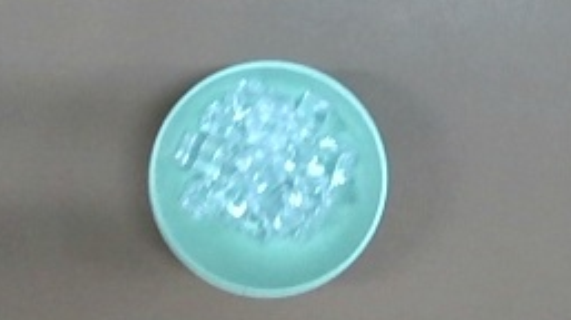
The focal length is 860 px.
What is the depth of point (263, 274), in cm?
50.8
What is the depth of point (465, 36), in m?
0.528
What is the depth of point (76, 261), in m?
0.544
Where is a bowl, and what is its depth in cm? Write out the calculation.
Location: (252, 267)
Endpoints: (149, 178), (387, 178)
Span in pixels = 387 - 149 = 238 px
Physical span ≈ 13.6 cm
Depth = focal length * physical span / span in pixels = 860 * 13.6 / 238 = 49.1 cm
